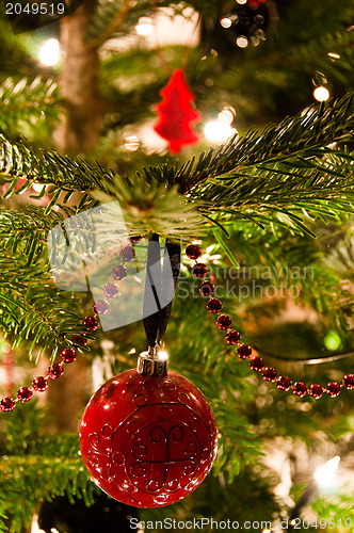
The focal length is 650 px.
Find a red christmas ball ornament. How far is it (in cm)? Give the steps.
Location: (148, 436)
Opposite edges: (145, 506), (146, 352)
Size in pixels = √((146 − 145)² + (506 − 352)²) = 154 px
Real size ≈ 6.7 cm
Distance from the camera = focal length × real size / size in pixels = 650 × 6.7 / 154 = 28.3 cm
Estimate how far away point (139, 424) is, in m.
0.275
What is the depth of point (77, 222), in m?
0.275
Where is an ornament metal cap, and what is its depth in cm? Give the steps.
Location: (153, 361)
Opposite edges: (137, 370), (167, 354)
Size in pixels = √((167 − 137)² + (370 − 354)²) = 34 px
Real size ≈ 1.6 cm
Distance from the camera = focal length × real size / size in pixels = 650 × 1.6 / 34 = 30.6 cm
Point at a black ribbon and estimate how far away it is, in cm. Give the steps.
Location: (159, 287)
Opposite edges: (153, 346), (166, 239)
Size in pixels = √((166 − 153)² + (346 − 239)²) = 108 px
Real size ≈ 4.6 cm
Distance from the camera = focal length × real size / size in pixels = 650 × 4.6 / 108 = 27.7 cm
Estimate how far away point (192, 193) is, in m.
0.263
